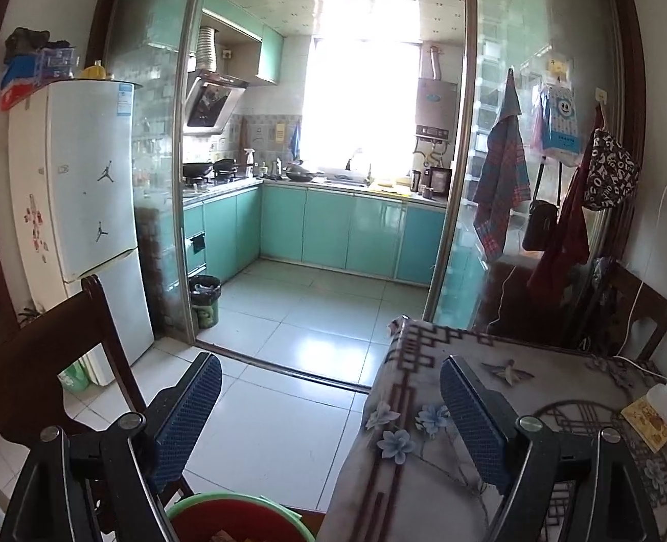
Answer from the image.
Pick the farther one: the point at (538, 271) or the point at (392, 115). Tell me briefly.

The point at (392, 115), by depth.

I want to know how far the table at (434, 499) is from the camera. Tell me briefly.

Roughly 0.33 meters.

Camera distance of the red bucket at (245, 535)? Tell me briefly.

It's 0.39 meters away.

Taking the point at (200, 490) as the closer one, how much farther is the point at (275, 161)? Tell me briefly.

2.04 meters behind.

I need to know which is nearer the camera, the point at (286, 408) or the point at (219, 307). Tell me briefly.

The point at (286, 408) is closest.

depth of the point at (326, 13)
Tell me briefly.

Somewhere near 2.10 meters.

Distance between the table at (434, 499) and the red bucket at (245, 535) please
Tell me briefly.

About 0.34 meters.

